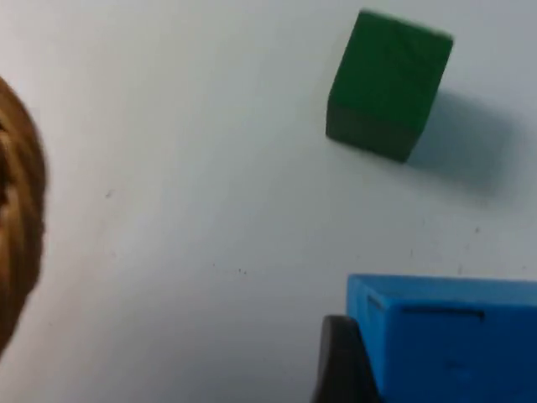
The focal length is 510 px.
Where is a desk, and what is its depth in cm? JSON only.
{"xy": [194, 151], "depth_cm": 30.5}
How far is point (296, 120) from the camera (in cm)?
30.2
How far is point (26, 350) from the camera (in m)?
0.296
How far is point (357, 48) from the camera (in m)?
0.250
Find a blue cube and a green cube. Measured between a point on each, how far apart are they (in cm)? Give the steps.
Blue cube: pixel (449, 340), depth ≈ 9.1 cm
Green cube: pixel (388, 82), depth ≈ 24.7 cm
Offset across the image ≈ 9.0 cm
Depth offset = 24.7 - 9.1 = 15.6 cm
Straight-line distance = √(offset across the image² + depth offset²) = √(9.0² + 15.6²) = 18.0 cm
